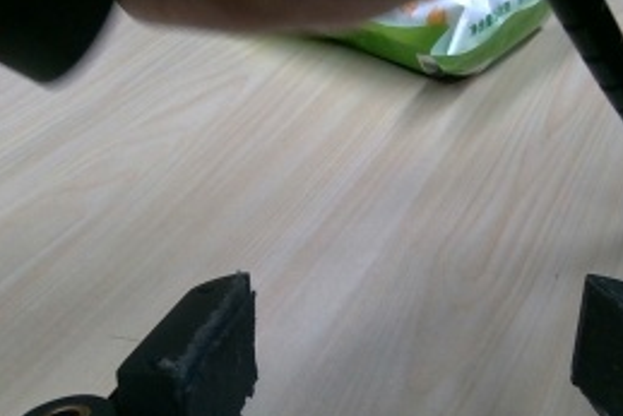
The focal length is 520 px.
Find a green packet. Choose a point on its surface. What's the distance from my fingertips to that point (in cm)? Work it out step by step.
Where the fingertips would meet: pixel (417, 306), depth ≈ 11.2 cm
Green packet: pixel (453, 30), depth ≈ 24.5 cm
Forward = object depth − fingertip depth = 24.5 − 11.2 = 13.3 cm
Right of the fingertips ≈ 3.0 cm
Down from the fingertips ≈ -12.3 cm
Straight-line distance = √(forward² + right² + down²) = √(13.3² + 3.0² + (-12.3)²) = 18.4 cm
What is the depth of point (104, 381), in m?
0.17
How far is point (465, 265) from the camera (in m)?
0.20
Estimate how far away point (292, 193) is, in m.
0.23
